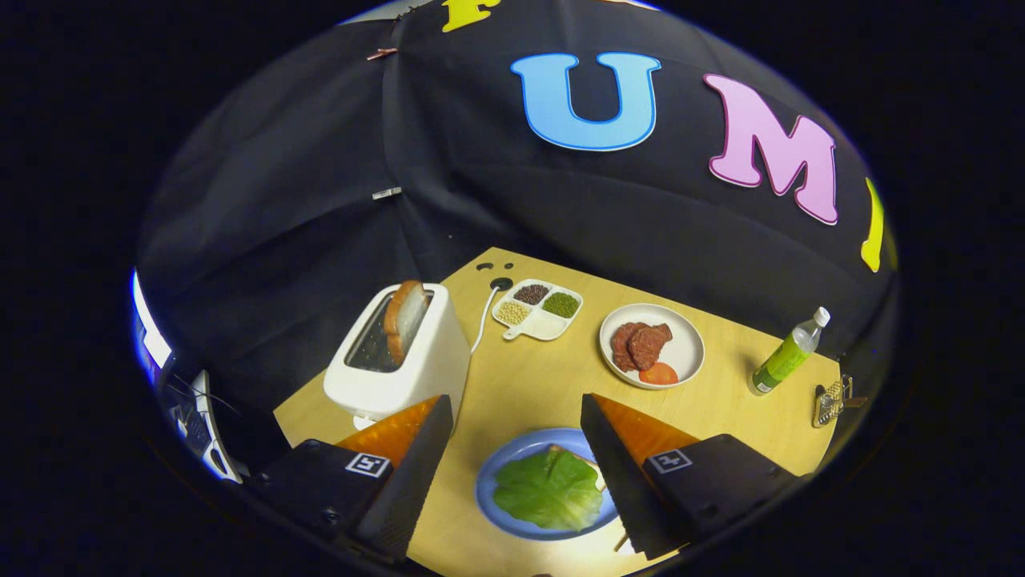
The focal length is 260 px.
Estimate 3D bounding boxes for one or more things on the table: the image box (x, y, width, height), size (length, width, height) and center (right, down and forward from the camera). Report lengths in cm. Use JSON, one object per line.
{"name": "white divided dish", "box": [492, 279, 92, 62], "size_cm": [16.7, 11.5, 2.0], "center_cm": [5.4, 6.4, 51.4]}

